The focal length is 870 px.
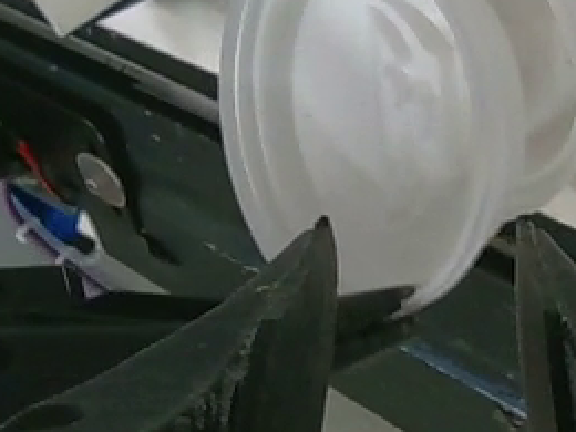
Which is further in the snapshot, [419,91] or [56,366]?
[419,91]

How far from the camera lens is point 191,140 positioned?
351 mm

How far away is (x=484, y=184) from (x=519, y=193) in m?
0.02

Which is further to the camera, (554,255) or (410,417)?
(410,417)

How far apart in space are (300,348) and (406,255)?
0.08 meters

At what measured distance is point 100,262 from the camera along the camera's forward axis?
0.50m

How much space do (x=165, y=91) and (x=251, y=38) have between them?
0.15m

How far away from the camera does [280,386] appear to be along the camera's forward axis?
10.7 centimetres

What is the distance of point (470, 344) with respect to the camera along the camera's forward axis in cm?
30.7

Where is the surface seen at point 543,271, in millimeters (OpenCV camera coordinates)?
(34, 8, 115)

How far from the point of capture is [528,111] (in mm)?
179

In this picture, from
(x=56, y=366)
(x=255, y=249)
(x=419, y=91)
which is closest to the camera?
(x=56, y=366)

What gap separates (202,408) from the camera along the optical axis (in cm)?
8.0

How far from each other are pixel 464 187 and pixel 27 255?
443 mm

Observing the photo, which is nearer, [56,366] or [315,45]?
[56,366]

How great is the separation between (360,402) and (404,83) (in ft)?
0.76

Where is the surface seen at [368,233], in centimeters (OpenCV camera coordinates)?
(1.9, 0.4, 20.6)

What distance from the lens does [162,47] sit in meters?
0.32

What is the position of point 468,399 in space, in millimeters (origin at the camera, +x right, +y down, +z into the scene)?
(68, 69, 327)

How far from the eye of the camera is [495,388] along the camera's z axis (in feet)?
1.02

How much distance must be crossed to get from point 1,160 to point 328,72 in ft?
0.92

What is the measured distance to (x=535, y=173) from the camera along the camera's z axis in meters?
0.18

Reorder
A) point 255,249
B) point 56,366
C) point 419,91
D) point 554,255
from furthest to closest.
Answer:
1. point 255,249
2. point 419,91
3. point 56,366
4. point 554,255
